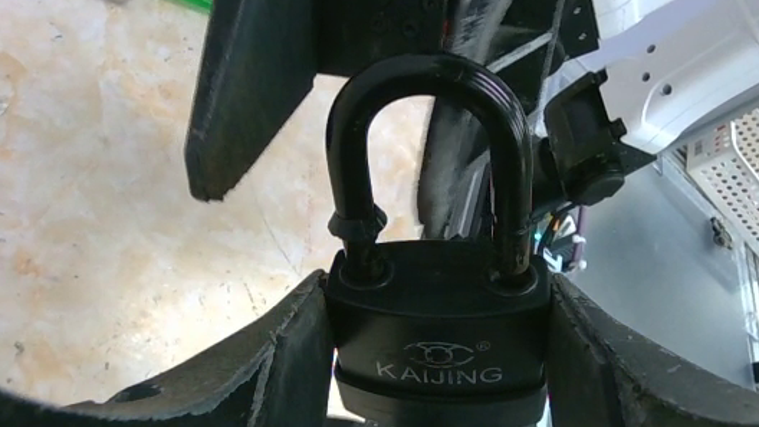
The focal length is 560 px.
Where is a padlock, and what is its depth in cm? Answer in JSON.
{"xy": [439, 321], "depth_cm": 12.0}
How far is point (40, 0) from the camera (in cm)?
32.7
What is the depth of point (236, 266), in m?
0.34
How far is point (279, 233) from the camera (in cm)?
37.2
